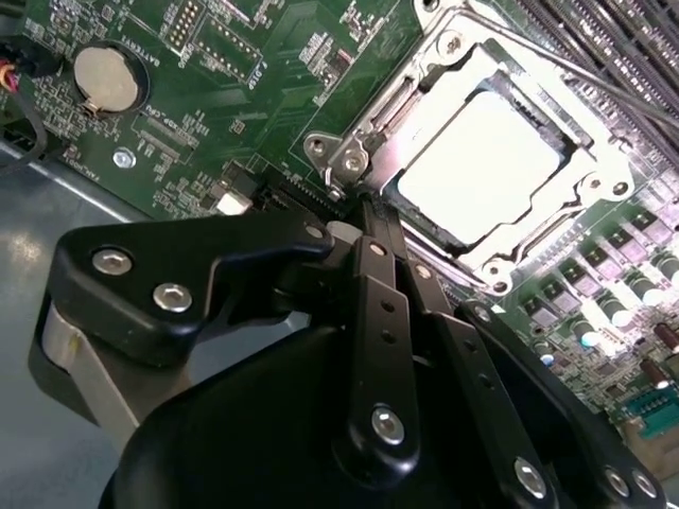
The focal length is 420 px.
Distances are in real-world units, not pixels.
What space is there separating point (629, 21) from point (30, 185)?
0.201 m

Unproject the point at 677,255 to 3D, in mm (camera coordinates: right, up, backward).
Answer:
(134, -2, -165)

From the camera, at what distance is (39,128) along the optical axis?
133 millimetres

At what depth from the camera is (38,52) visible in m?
0.129

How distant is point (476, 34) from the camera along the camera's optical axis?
12.4 cm

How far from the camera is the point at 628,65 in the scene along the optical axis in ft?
0.422

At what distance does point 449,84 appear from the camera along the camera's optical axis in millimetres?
129

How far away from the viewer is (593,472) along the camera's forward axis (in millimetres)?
78

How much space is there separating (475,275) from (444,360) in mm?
83

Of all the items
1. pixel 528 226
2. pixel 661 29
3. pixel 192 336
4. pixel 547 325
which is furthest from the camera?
pixel 547 325

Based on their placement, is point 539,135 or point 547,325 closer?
point 539,135

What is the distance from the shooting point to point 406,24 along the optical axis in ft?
0.417

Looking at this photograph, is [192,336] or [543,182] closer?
[192,336]

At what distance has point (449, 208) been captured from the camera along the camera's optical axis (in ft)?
0.489

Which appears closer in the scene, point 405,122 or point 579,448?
point 579,448

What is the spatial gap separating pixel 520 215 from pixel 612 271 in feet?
0.152

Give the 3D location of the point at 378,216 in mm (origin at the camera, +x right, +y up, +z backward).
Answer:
(13, 12, -142)

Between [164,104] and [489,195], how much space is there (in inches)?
4.57

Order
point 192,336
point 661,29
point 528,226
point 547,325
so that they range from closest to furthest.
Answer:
point 192,336 → point 661,29 → point 528,226 → point 547,325

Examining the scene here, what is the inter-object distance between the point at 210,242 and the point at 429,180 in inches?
3.20

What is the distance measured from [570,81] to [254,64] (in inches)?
3.98

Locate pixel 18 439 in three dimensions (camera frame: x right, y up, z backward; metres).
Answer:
(-0.182, -0.107, -0.236)

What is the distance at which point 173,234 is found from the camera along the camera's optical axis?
89 mm
